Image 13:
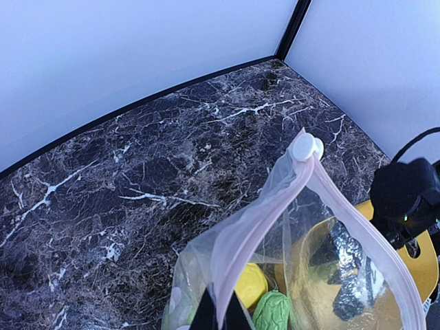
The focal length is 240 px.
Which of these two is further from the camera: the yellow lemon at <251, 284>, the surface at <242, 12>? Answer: The surface at <242, 12>
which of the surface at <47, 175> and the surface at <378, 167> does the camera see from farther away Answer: The surface at <378, 167>
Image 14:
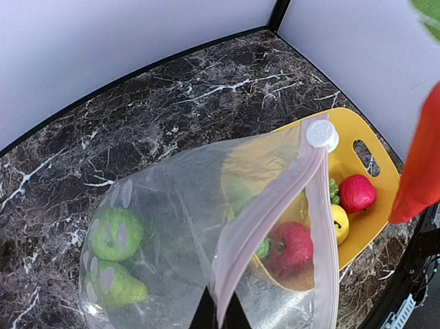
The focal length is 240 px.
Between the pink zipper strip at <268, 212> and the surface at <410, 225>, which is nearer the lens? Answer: The pink zipper strip at <268, 212>
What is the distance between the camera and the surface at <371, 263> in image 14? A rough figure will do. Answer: Approximately 380 mm
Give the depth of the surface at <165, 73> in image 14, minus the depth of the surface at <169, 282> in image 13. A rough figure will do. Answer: 177 mm
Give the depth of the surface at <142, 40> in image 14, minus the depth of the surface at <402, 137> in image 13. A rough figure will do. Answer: -118 mm
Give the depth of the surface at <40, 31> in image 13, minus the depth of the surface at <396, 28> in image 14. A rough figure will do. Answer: -142 mm
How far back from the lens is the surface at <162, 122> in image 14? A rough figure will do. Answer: Approximately 439 mm
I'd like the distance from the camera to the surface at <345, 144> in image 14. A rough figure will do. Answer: Approximately 421 mm
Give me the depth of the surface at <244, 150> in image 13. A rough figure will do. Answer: Approximately 476 mm
